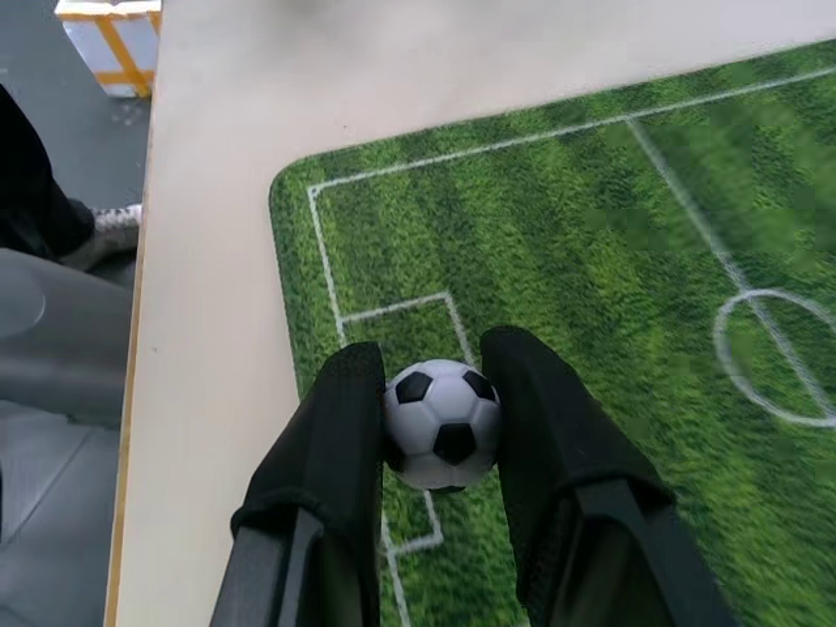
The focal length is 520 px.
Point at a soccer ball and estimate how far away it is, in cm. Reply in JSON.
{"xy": [443, 423], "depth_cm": 8.0}
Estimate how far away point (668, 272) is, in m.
0.139
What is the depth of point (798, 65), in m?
0.173
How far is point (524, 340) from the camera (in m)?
0.088
